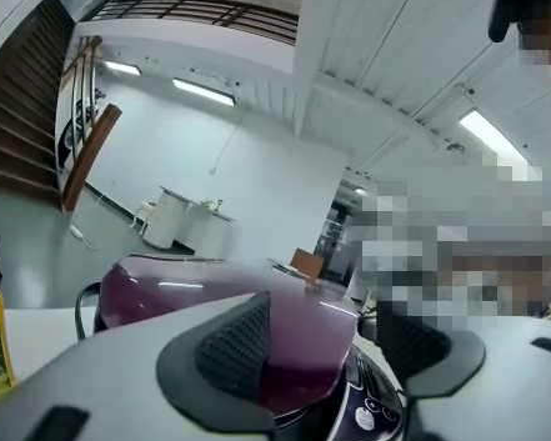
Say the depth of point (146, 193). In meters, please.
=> ~2.99 m
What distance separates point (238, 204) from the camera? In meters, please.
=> ~2.92 m
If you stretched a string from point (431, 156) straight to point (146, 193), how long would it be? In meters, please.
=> ~4.49 m
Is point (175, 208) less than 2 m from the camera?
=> nope
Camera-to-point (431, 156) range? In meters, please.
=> ~2.00 m
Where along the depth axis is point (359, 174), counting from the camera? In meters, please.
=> ~3.65 m
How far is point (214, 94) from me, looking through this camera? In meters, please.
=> ~2.43 m
